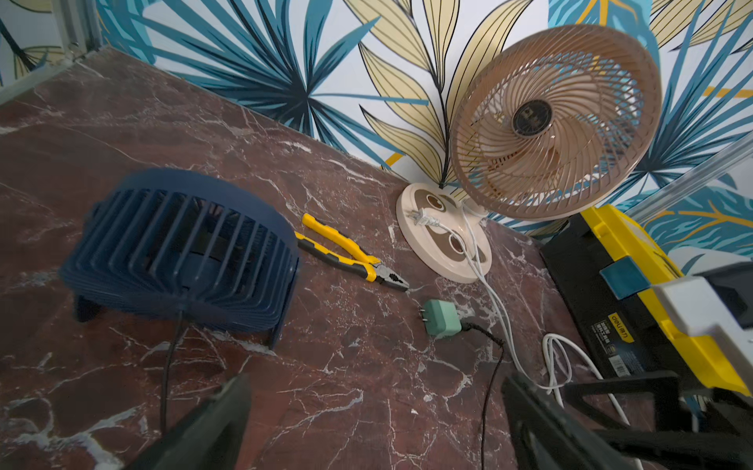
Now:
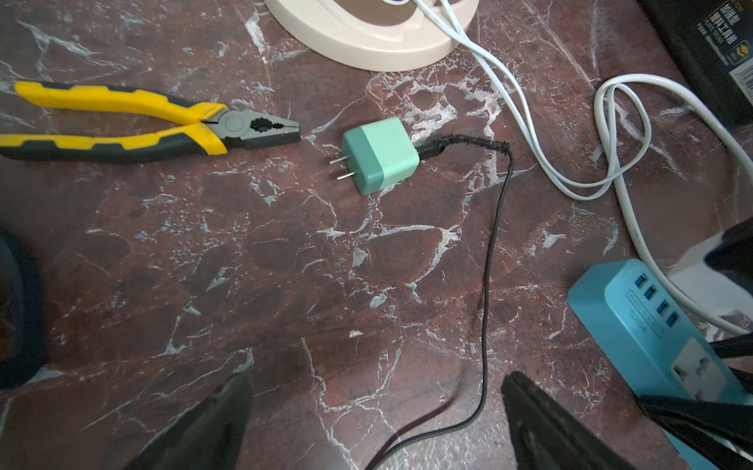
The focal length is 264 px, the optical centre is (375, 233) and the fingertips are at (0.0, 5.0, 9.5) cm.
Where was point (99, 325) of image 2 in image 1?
[298, 338]
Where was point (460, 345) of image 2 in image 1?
[467, 451]
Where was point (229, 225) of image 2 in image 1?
[364, 317]
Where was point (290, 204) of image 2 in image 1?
[393, 321]
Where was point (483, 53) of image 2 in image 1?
[491, 290]
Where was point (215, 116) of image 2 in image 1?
[376, 264]
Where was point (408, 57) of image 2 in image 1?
[456, 276]
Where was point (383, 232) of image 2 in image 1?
[434, 359]
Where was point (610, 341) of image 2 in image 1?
out of view
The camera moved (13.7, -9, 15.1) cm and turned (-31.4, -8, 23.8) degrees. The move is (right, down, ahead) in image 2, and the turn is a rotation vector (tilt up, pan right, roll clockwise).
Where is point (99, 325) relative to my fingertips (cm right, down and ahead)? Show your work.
Same point in image 1: (298, 338)
Lens distortion: small
Without the rotation = (298, 338) rotated by (31.4, 8, -23.8) degrees = (356, 203)
Disparity in x = 356 − 99 = 257 px
Pixels from centre = 356 − 375 = -19 px
Depth = (focal length × move right − pixels from centre × move ahead) ÷ disparity = (264 × 13.7 − (-19) × 15.1) ÷ 257 = (3616.8 − (-286.9)) ÷ 257 = 3903.7 ÷ 257 = 15.2 cm
Right of the camera ≈ -16.0 cm
Down from the camera ≈ 5.0 cm
From the fingertips = (right, down, depth) − fingertips = (-16.0, 5.0, 15.2) − (0.0, 5.0, 9.5) = (-16.0, 0.0, 5.7) cm
Would the fingertips close on that exact spot? no
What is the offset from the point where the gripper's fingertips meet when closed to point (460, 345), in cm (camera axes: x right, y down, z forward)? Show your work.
Same point in image 1: (467, 451)
Lens distortion: small, but non-square pixels can throw off triangulation
Estimated depth ≈ 18.7 cm
Right of the camera ≈ 6.0 cm
Down from the camera ≈ 7.5 cm
From the fingertips = (right, down, depth) − fingertips = (6.0, 7.5, 18.7) − (0.0, 5.0, 9.5) = (6.0, 2.5, 9.2) cm
Would the fingertips close on that exact spot? no
